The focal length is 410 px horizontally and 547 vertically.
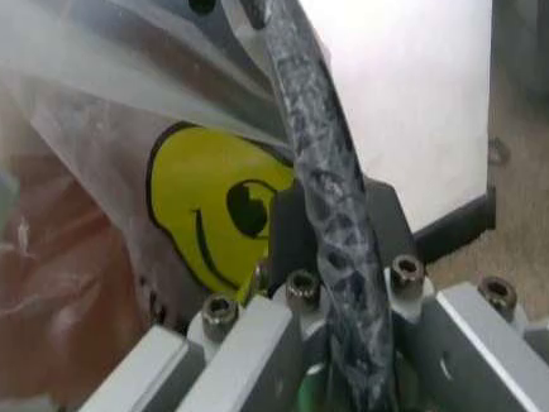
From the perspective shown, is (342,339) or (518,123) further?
(518,123)

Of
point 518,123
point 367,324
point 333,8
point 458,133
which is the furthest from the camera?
point 518,123

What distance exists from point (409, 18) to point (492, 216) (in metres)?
0.283

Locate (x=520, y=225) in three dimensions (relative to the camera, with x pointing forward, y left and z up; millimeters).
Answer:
(589, -358, -21)

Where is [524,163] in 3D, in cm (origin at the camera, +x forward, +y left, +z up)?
(65.8, -40.9, 5.2)

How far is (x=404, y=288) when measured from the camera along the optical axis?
9.1cm

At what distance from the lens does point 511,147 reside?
2.250 ft

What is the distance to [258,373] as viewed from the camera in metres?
0.069

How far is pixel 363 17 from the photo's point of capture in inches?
16.40

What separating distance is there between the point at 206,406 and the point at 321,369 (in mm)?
33

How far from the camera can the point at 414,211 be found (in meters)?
0.545

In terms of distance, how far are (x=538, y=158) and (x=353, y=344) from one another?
2.336 ft

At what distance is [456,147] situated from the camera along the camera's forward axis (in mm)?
520

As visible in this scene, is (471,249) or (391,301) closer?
(391,301)

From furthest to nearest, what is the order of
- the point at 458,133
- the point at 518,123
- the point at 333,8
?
1. the point at 518,123
2. the point at 458,133
3. the point at 333,8

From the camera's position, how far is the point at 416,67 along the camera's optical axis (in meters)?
0.459

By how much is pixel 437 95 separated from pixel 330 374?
17.67 inches

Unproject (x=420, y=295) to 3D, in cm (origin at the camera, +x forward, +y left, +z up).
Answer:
(9.1, -3.2, -1.5)

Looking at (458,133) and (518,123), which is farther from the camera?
(518,123)

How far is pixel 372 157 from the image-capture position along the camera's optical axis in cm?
48.9

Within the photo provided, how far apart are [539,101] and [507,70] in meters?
0.086

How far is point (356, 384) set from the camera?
0.083 metres

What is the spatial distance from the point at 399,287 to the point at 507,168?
2.206 ft
